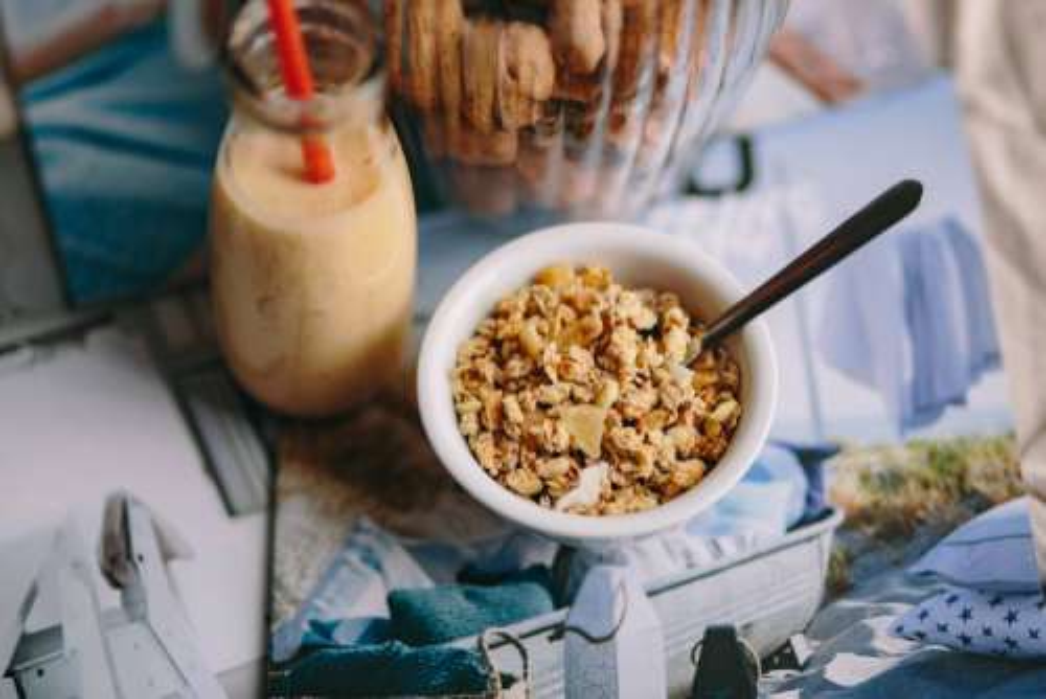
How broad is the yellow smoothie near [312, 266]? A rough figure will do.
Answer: 6 centimeters
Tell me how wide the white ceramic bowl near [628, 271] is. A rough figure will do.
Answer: 11 centimeters
